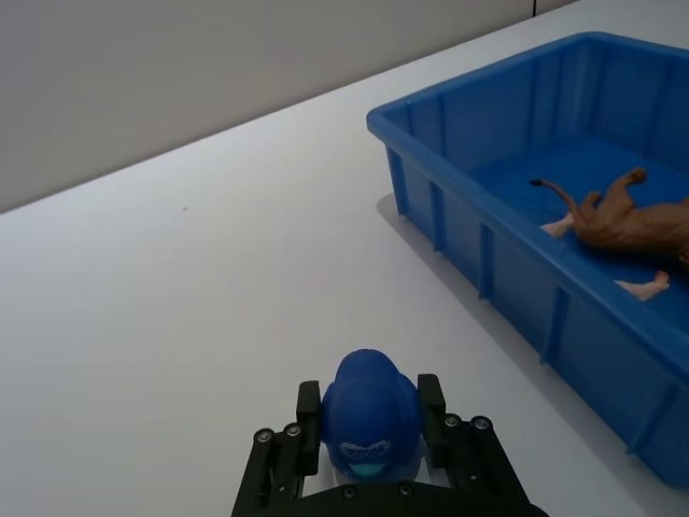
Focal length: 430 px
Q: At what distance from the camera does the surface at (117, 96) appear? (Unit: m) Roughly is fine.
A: around 0.42 meters
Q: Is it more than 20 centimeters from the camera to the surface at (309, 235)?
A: yes
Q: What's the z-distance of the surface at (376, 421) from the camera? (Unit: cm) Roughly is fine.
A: around 15 centimeters
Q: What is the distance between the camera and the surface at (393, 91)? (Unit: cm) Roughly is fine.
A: around 46 centimeters
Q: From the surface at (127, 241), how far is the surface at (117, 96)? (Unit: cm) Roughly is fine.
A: around 18 centimeters
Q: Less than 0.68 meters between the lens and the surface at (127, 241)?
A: yes
